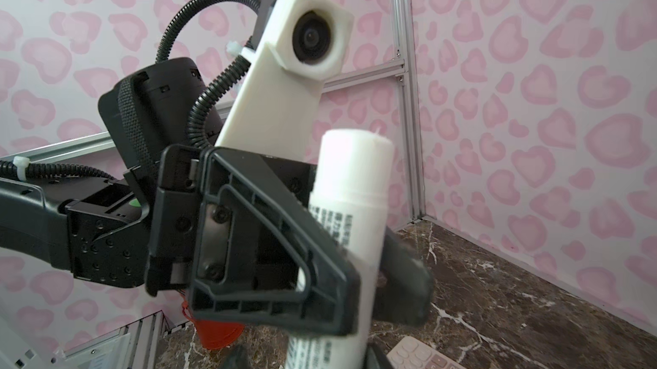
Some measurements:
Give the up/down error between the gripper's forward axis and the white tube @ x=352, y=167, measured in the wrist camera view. 52 mm up
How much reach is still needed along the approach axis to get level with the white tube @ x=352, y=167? 13 mm
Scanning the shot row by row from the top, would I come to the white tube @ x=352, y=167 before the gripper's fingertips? yes
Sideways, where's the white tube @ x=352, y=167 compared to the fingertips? 16 mm to the right
